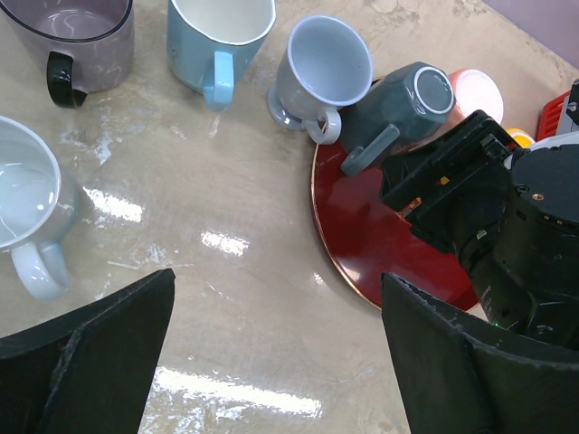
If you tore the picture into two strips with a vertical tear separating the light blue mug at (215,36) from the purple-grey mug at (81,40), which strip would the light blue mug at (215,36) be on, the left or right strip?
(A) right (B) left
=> (A)
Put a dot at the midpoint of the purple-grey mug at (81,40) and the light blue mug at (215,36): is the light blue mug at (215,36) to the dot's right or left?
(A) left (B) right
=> (B)
